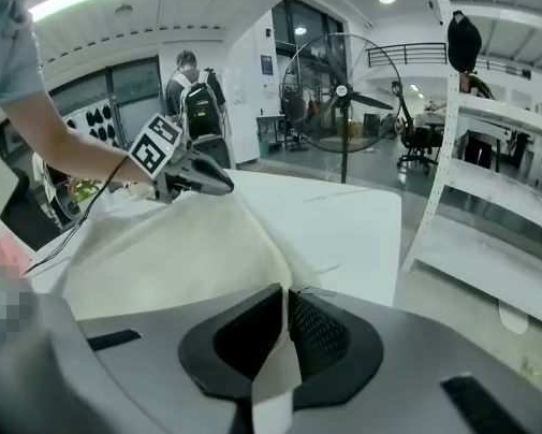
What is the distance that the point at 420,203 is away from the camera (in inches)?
41.58

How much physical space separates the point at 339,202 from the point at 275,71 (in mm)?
4099

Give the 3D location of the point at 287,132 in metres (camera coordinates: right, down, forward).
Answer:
(0.357, -1.989, 3.524)

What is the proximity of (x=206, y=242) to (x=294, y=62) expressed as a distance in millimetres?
1273

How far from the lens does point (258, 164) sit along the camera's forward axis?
2825 millimetres

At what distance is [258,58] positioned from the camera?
98.72 inches

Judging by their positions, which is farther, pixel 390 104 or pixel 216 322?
pixel 390 104

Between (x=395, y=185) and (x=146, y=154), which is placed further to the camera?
(x=395, y=185)

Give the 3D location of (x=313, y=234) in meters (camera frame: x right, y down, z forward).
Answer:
(0.055, 0.023, 0.203)

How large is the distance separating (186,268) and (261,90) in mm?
3784

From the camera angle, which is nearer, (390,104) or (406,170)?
(390,104)

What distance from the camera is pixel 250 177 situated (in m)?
0.446

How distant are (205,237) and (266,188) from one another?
0.186 m

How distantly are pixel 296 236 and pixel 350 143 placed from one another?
3.562 feet

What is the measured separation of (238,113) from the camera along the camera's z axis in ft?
8.157

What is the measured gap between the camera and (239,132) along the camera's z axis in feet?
8.608

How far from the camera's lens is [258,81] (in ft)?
8.940

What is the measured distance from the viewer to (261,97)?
9.536ft

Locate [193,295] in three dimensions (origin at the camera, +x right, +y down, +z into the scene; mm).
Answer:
(-80, 81, 153)

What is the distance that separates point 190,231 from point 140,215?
213 mm

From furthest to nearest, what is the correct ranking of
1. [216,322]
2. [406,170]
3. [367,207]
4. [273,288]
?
[406,170]
[367,207]
[273,288]
[216,322]

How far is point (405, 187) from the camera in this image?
1.221 metres

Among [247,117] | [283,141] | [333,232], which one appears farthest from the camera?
[283,141]
